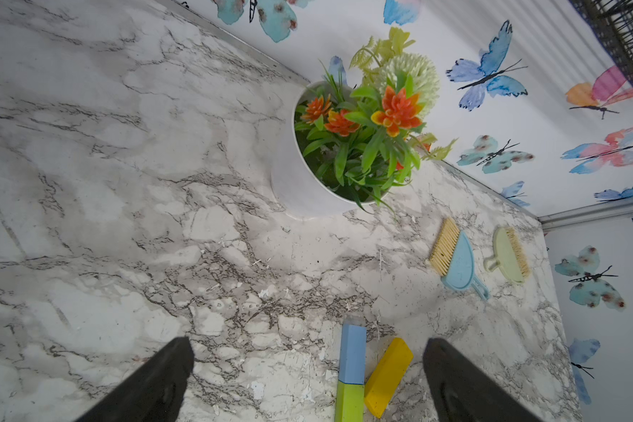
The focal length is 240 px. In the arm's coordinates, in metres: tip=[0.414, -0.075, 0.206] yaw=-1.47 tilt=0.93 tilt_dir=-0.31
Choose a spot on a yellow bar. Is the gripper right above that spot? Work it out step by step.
Yellow bar: pixel (392, 367)
Going straight down, the gripper lands at: (218, 322)
Gap right in the image ~ 0.227 m
Gap up in the image ~ -0.056 m
Image right, in the arm's axes = (cos(yaw), sin(yaw)) = (cos(-1.47), sin(-1.47)) = (0.101, -0.995)
Image up, in the arm's axes = (-sin(yaw), cos(yaw)) = (0.995, 0.101)
Move = gap right * image right + gap up * image up = 0.227 * (0.101, -0.995) + (-0.056) * (0.995, 0.101) = (-0.033, -0.232) m
Goal = tip + move = (0.414, -0.075) + (-0.033, -0.232) = (0.381, -0.307) m
Length of the move = sqrt((-0.033)**2 + (-0.232)**2) = 0.234 m
Lined up (within 0.02 m)? 0.234 >= 0.02, so no
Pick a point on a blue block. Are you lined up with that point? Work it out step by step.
Blue block: pixel (354, 334)
Going straight down, the gripper lands at: (218, 322)
Gap right in the image ~ 0.165 m
Gap up in the image ~ -0.016 m
Image right, in the arm's axes = (cos(yaw), sin(yaw)) = (cos(-1.47), sin(-1.47)) = (0.101, -0.995)
Image up, in the arm's axes = (-sin(yaw), cos(yaw)) = (0.995, 0.101)
Move = gap right * image right + gap up * image up = 0.165 * (0.101, -0.995) + (-0.016) * (0.995, 0.101) = (0.001, -0.166) m
Goal = tip + move = (0.414, -0.075) + (0.001, -0.166) = (0.415, -0.241) m
Length of the move = sqrt(0.001**2 + (-0.166)**2) = 0.166 m
Lined up (within 0.02 m)? 0.166 >= 0.02, so no
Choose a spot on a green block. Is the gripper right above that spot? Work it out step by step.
Green block: pixel (349, 392)
Going straight down, the gripper lands at: (218, 322)
Gap right in the image ~ 0.156 m
Gap up in the image ~ -0.075 m
Image right, in the arm's axes = (cos(yaw), sin(yaw)) = (cos(-1.47), sin(-1.47)) = (0.101, -0.995)
Image up, in the arm's axes = (-sin(yaw), cos(yaw)) = (0.995, 0.101)
Move = gap right * image right + gap up * image up = 0.156 * (0.101, -0.995) + (-0.075) * (0.995, 0.101) = (-0.059, -0.163) m
Goal = tip + move = (0.414, -0.075) + (-0.059, -0.163) = (0.355, -0.238) m
Length of the move = sqrt((-0.059)**2 + (-0.163)**2) = 0.173 m
Lined up (within 0.02 m)? 0.173 >= 0.02, so no
